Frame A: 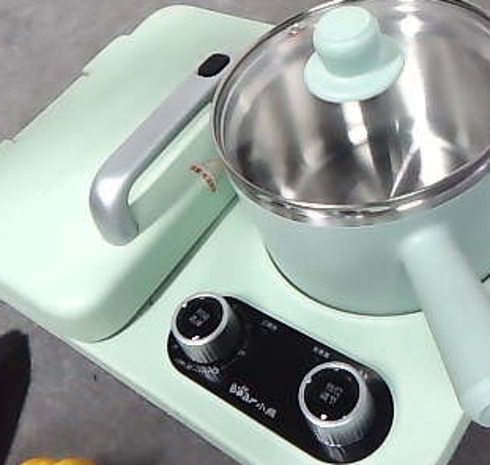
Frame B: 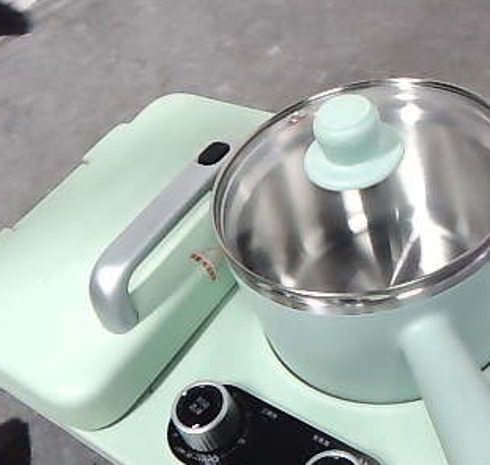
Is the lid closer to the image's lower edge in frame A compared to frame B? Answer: no
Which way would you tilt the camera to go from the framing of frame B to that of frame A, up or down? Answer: down
